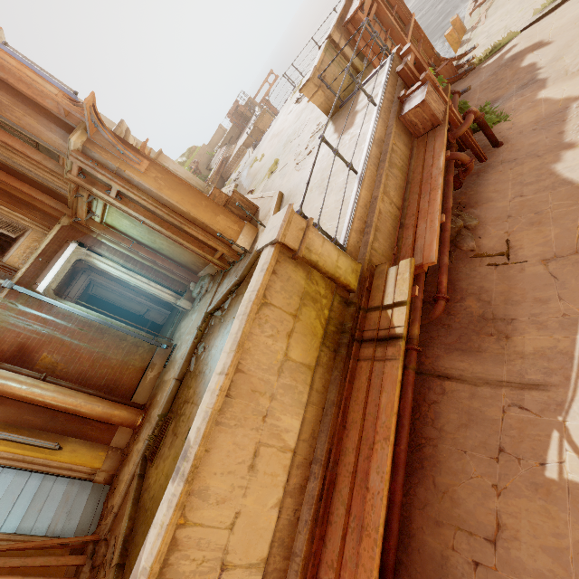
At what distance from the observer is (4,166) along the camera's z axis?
26.1ft

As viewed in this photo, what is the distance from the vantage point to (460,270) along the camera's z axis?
210 inches

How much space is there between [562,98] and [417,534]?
9259 millimetres

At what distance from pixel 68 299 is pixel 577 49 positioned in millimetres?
16766

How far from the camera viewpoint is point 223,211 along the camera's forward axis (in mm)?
7891

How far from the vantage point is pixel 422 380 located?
441 cm

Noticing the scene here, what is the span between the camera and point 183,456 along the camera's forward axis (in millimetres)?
2742

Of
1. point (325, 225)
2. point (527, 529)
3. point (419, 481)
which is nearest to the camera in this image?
point (527, 529)

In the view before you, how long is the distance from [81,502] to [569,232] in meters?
11.6

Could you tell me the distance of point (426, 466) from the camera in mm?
3795

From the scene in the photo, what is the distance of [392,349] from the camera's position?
11.6 feet

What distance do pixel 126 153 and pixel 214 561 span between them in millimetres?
7468

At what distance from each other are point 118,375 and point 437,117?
409 inches

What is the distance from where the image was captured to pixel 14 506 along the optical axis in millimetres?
6320

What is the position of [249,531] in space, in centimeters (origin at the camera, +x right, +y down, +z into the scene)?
(-39, 235, 281)

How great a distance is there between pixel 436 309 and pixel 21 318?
9.92 m

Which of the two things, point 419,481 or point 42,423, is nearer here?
point 419,481

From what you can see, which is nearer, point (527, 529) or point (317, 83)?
point (527, 529)

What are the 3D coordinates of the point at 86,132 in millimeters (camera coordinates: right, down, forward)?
(-4429, -3423, 6312)

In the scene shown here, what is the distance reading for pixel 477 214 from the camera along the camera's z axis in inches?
234

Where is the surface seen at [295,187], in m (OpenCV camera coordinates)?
(0.16, -2.83, 8.05)

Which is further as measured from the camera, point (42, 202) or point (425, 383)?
point (42, 202)

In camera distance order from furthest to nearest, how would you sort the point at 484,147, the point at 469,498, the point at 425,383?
the point at 484,147 → the point at 425,383 → the point at 469,498
